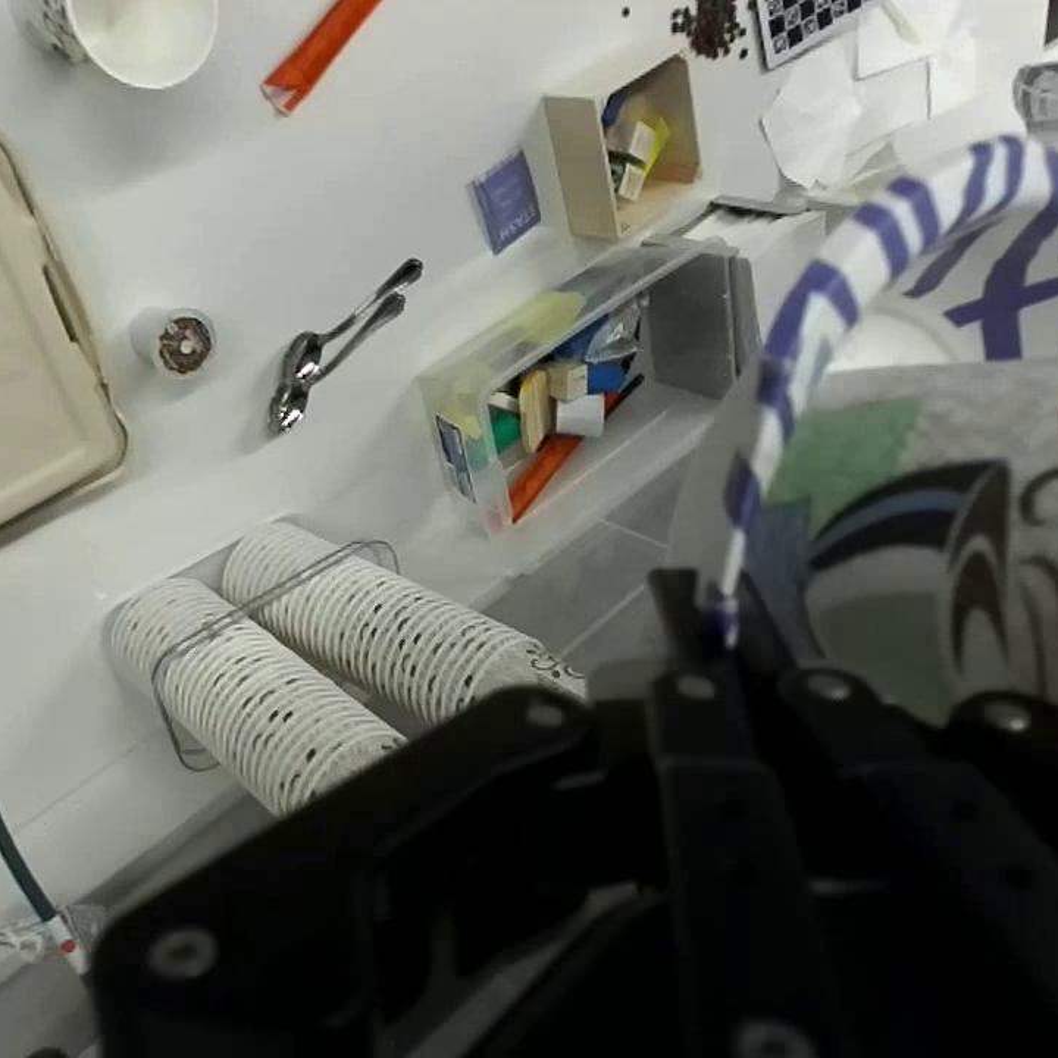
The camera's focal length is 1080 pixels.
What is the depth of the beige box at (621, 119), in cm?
97.0
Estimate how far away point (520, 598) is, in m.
0.974
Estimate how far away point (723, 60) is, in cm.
110.7
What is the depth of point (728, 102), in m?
1.132
